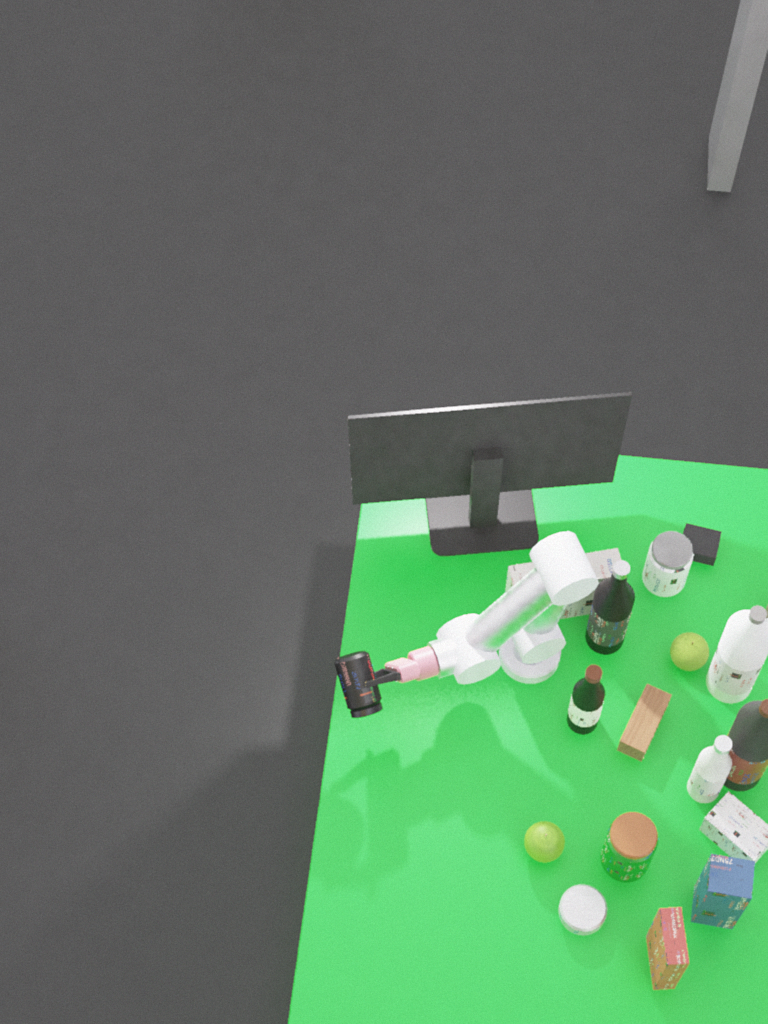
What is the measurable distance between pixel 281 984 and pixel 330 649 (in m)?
0.784

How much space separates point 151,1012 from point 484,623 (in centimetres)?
120.3

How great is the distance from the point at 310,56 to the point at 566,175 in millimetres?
841

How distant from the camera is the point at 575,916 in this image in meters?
3.009

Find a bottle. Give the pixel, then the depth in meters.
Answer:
[710, 771], 3.014 meters

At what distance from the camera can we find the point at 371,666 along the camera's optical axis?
3.074 metres

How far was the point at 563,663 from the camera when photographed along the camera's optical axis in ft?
10.765

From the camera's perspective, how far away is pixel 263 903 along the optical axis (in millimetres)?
3686

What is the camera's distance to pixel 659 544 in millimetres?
3256

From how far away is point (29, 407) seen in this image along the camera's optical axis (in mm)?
4307

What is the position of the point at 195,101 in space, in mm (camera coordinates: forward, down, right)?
(4792, -1164, -535)

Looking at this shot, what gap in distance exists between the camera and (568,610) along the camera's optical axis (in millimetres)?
3297

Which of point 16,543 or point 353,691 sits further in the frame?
point 16,543

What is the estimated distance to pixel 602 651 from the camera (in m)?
3.277

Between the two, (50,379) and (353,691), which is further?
(50,379)

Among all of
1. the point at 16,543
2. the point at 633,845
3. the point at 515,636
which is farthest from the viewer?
the point at 16,543

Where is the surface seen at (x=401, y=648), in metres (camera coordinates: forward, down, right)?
(3.301, 0.267, 0.034)

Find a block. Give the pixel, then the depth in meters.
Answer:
(644, 722), 3.167 meters

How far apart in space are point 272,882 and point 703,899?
1.138 metres
